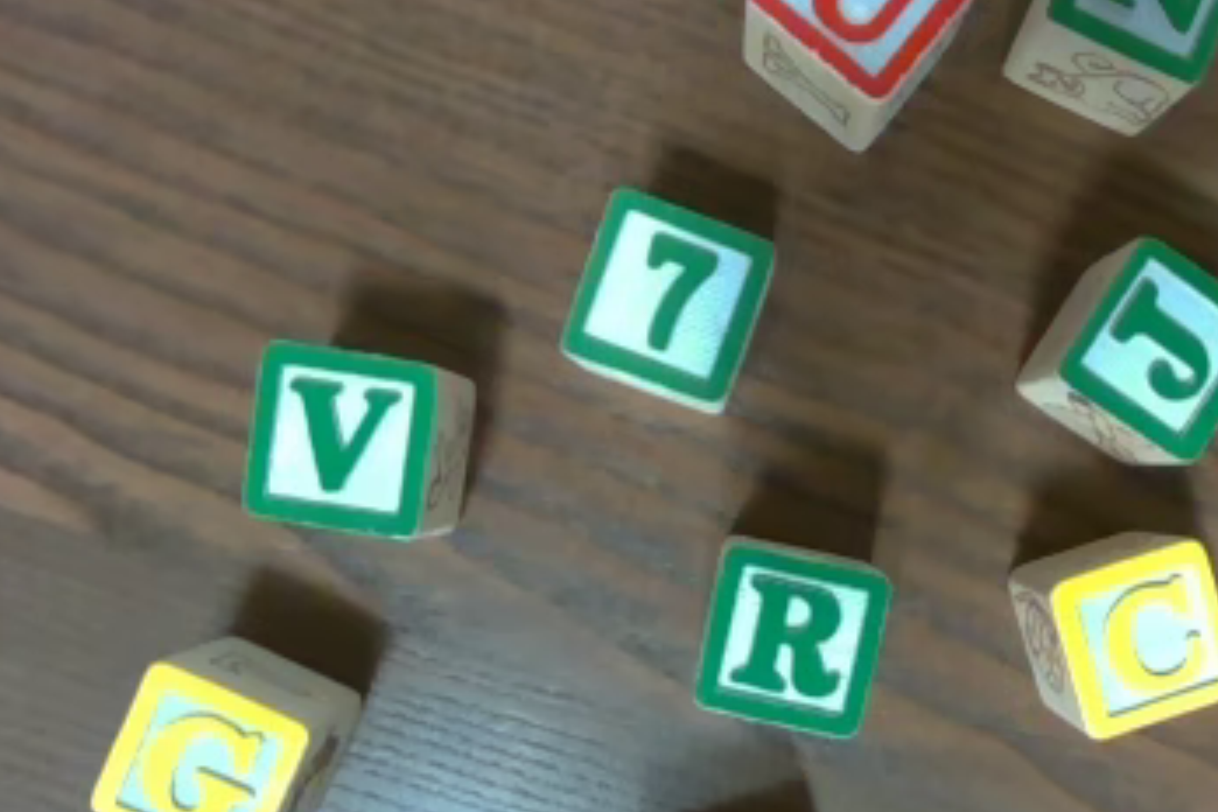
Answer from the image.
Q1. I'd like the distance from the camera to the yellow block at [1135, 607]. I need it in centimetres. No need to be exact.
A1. 20

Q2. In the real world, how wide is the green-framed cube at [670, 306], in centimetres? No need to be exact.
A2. 3

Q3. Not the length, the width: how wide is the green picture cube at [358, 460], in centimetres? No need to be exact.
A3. 4

